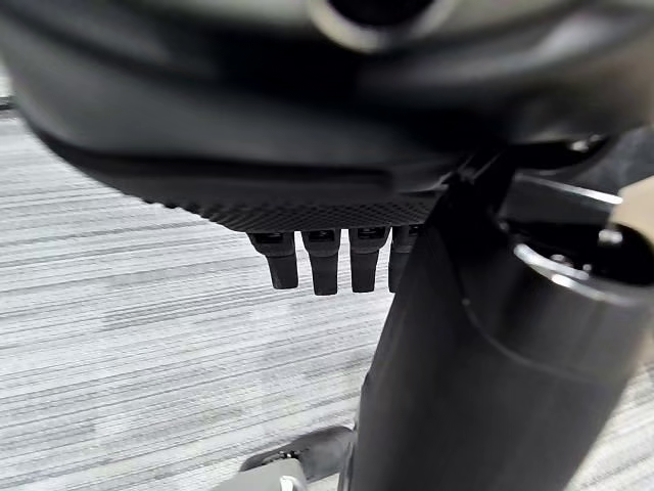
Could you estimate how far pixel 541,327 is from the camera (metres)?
Around 0.051 metres
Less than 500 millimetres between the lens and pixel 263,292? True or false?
False
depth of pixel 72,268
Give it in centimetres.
Around 65.9 centimetres
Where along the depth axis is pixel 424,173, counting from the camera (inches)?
Around 2.4 inches
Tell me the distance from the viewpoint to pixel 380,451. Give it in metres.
Around 0.080 metres
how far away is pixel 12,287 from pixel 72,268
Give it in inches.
Around 4.4 inches
